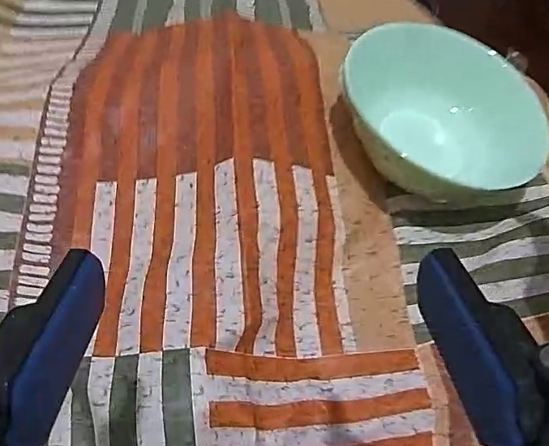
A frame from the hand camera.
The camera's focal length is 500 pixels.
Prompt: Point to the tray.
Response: no tray in view

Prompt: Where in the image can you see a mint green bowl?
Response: (447, 108)

